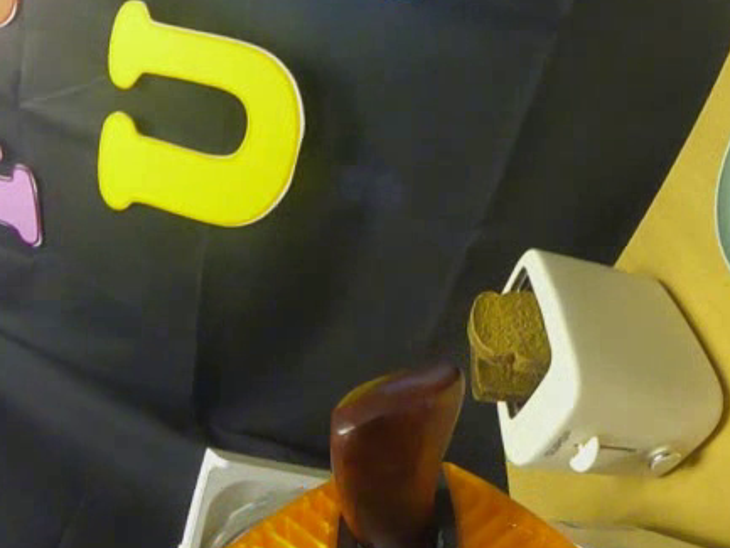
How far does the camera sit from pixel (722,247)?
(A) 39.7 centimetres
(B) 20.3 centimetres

A

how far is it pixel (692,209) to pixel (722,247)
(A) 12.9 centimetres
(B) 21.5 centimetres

A

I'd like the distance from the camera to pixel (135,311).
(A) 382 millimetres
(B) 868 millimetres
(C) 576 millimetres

B

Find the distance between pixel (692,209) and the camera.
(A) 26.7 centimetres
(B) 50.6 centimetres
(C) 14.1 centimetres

B

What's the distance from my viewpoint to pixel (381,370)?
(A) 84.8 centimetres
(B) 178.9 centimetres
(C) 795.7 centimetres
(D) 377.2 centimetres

A

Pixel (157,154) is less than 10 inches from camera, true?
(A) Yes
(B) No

B

